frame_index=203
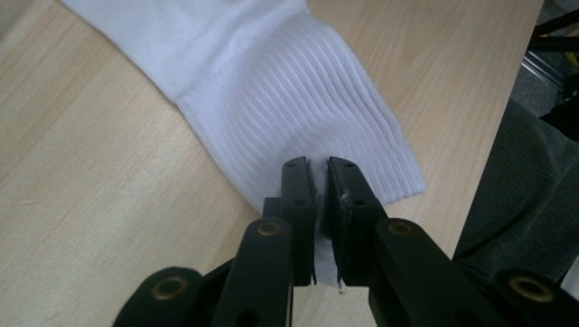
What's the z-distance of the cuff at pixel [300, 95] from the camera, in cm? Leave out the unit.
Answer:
13.6
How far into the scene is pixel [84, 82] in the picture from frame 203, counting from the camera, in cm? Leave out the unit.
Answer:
12.2
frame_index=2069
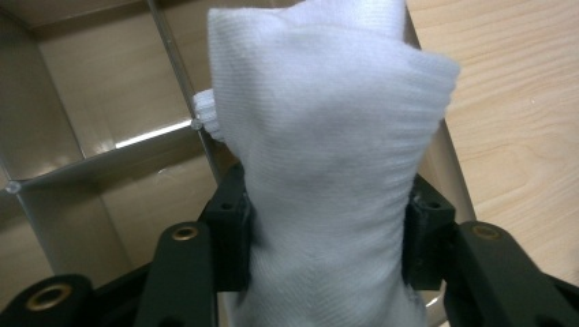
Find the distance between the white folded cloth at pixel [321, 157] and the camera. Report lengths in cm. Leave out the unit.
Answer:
6.9
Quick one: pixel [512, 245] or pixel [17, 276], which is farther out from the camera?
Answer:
pixel [17, 276]
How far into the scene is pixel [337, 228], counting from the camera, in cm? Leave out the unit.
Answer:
7.2
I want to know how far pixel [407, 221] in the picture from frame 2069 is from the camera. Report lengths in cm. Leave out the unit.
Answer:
7.9
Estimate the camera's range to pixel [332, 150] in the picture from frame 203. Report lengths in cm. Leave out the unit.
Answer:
13.2
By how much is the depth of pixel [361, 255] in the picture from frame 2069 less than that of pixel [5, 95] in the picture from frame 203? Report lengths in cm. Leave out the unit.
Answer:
4.1
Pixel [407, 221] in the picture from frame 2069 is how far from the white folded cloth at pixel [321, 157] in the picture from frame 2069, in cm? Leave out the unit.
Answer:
3.1
